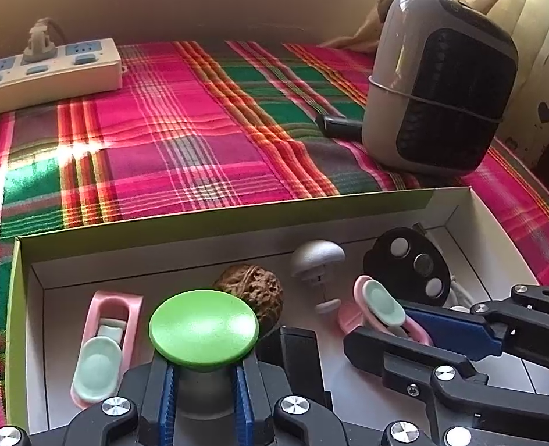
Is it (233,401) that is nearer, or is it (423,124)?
(233,401)

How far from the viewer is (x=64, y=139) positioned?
20.5cm

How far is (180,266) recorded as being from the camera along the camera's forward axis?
0.150m

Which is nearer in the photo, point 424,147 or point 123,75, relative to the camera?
point 424,147

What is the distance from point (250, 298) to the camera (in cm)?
12.6

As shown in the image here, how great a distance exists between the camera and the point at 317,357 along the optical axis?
11.6 centimetres

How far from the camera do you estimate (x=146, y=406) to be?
0.074m

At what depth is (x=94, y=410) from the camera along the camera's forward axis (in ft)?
0.221

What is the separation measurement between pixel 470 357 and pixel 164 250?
0.444 ft

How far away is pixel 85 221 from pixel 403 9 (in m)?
0.224

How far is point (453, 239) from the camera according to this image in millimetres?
218

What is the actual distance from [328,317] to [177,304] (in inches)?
2.90

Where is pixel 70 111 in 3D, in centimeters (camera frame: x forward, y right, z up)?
(22.8, -14.8, 8.7)

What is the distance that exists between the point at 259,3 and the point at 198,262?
405mm

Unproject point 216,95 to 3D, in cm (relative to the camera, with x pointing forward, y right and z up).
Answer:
(28.5, -4.5, 10.7)

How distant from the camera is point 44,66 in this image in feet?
0.750

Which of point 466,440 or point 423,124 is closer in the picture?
point 466,440

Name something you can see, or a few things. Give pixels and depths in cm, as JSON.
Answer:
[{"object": "pink-and-green plaid tablecloth", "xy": [178, 141], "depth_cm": 22.4}, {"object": "round green-capped knob", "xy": [202, 327], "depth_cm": 10.3}, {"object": "shallow green-edged white cardboard box", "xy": [224, 222], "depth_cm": 14.2}]
